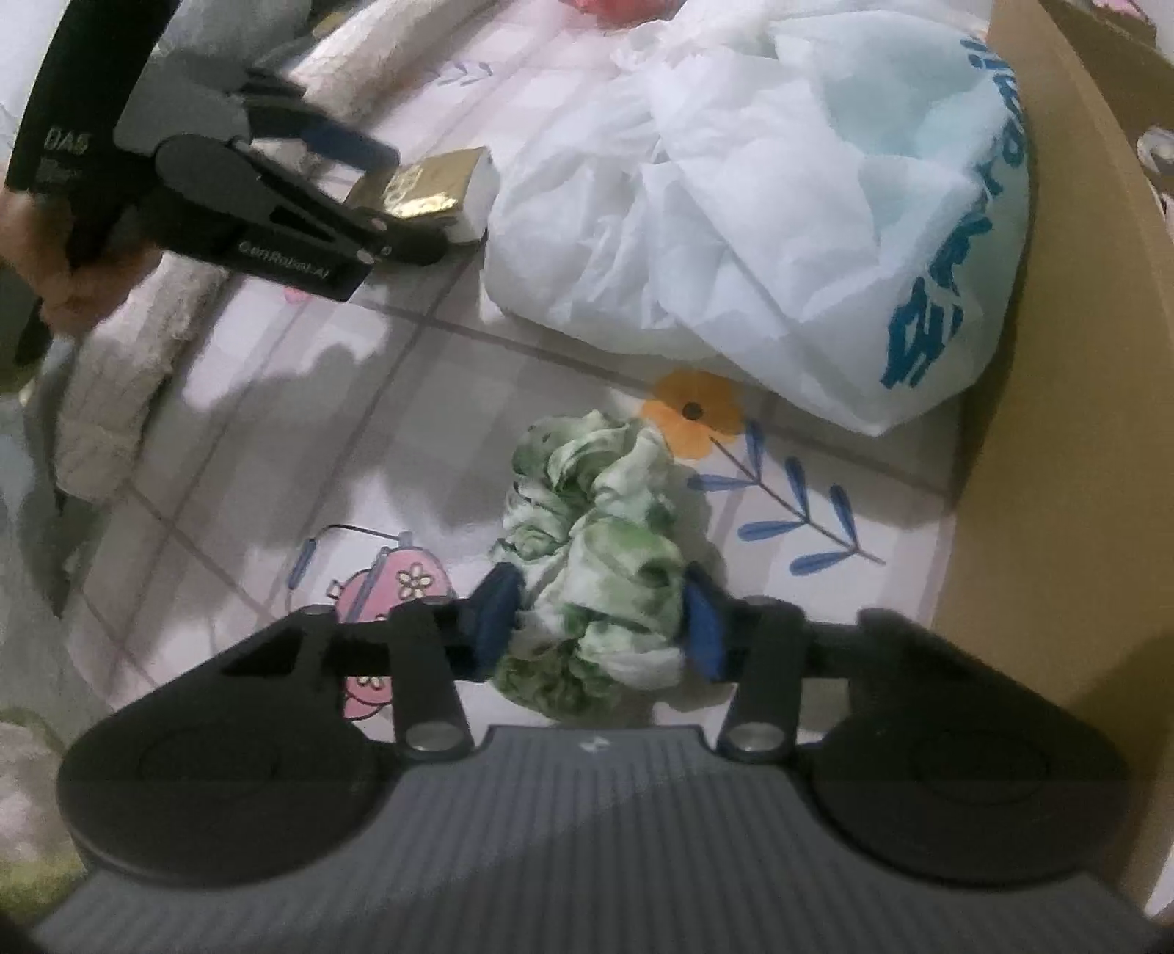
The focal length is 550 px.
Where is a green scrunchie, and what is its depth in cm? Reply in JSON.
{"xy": [588, 511], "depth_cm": 13.2}
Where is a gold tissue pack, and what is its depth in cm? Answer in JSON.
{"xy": [450, 190], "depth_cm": 21.1}
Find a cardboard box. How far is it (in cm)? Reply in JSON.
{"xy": [1057, 588], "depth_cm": 8.1}
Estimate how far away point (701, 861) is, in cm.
4.0
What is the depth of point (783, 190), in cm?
11.3
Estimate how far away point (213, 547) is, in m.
0.207
